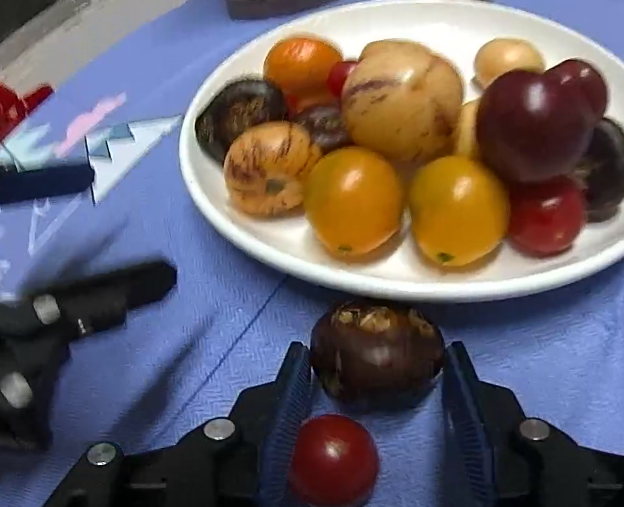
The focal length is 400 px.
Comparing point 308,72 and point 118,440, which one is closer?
point 118,440

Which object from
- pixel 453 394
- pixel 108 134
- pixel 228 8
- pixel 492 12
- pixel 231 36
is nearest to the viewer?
pixel 453 394

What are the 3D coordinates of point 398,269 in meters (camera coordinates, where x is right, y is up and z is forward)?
(0.032, -0.006, 0.146)

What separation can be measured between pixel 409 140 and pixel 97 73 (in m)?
0.436

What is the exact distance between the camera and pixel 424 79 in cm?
12.3

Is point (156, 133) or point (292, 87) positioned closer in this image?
point (292, 87)

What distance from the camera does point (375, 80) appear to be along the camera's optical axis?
0.418 feet

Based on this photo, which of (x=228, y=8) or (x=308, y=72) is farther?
(x=228, y=8)

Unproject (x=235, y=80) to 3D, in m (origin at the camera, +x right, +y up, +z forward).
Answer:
(-0.038, 0.081, 0.177)

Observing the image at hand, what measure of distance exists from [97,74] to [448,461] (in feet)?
1.656

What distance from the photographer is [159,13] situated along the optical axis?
3.834 ft

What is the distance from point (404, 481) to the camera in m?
0.112

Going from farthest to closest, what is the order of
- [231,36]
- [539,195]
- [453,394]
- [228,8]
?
[228,8] > [231,36] > [539,195] > [453,394]

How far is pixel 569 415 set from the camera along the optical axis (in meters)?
0.108

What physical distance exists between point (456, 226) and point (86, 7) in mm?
1471

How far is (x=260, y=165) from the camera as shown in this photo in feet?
0.486

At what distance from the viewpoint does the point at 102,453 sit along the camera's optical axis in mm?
70

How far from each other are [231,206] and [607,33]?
1.196ft

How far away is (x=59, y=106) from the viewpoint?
0.372 meters

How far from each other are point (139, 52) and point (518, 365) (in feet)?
1.596

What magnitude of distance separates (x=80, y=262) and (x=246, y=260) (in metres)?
0.114

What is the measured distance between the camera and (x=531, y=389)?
118mm

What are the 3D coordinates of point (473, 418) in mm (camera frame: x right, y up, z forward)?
(36, -38, 80)
